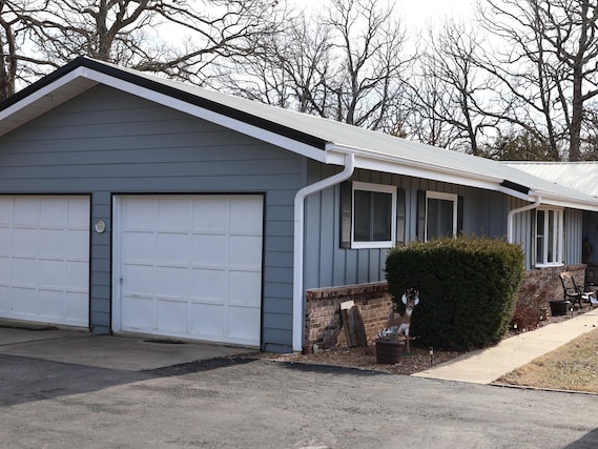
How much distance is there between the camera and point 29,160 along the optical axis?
13504 mm

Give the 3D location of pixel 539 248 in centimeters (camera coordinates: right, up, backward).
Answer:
(572, -57, -1946)

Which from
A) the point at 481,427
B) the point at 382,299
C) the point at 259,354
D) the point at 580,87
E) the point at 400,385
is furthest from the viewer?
the point at 580,87

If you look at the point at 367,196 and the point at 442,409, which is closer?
the point at 442,409

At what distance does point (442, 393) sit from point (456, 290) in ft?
9.43

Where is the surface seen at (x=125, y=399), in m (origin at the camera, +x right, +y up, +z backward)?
(-1.72, -1.73, -8.10)

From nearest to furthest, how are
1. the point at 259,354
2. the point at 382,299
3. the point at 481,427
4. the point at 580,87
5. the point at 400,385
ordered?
the point at 481,427
the point at 400,385
the point at 259,354
the point at 382,299
the point at 580,87

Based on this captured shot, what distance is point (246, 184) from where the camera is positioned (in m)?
11.4

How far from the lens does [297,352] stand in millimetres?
10954

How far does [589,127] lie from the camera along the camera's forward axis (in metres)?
39.4

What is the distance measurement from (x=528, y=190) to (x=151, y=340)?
8.09 metres

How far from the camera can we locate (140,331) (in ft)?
41.0

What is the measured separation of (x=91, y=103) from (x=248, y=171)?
315 cm

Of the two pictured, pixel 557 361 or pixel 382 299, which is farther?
pixel 382 299

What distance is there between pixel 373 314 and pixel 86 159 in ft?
16.9

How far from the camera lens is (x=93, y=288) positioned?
42.1 feet

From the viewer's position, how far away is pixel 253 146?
37.1 ft

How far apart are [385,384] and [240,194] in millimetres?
3669

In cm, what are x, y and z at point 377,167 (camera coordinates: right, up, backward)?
(110, 80, -1146)

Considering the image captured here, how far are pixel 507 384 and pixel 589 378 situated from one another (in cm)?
121

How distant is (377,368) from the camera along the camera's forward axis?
10174 millimetres

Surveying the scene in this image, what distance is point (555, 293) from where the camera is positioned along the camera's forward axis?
19.6 m
